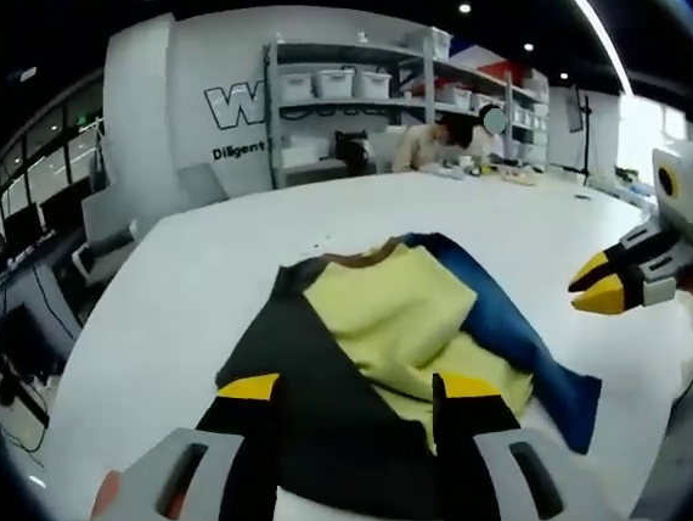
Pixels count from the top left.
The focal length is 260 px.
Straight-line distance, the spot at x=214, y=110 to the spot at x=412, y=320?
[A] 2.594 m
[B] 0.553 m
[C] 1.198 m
A
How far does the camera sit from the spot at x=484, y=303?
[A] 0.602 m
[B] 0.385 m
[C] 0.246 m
C
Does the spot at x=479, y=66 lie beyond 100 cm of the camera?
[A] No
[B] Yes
B
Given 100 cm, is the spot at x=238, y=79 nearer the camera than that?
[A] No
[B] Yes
A
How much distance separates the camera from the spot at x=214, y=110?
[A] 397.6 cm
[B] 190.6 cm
B
